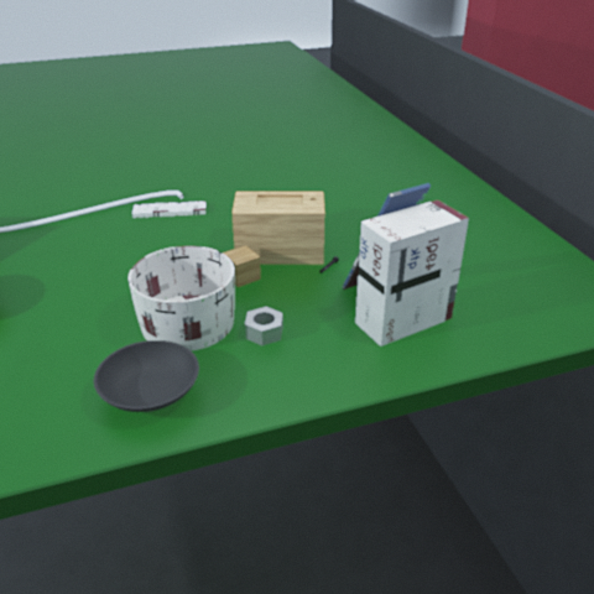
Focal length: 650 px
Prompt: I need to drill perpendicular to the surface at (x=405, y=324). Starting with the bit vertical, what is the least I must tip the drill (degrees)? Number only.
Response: 90

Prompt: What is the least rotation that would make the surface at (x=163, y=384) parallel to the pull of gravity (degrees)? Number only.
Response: 90

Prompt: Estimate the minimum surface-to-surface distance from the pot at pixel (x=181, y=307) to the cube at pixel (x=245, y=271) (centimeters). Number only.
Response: 3.3

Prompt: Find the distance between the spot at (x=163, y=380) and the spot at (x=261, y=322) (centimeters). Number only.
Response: 13.2

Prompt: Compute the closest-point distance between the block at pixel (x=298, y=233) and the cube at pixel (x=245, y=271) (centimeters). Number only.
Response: 0.9

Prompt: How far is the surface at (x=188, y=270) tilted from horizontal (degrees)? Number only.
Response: 87

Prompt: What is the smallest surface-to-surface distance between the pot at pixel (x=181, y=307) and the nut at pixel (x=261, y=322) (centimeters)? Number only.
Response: 1.6

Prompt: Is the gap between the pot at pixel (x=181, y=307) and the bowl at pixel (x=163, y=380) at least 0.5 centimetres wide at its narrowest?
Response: Yes.

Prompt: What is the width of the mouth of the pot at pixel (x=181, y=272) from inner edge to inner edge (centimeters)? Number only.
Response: 10.8

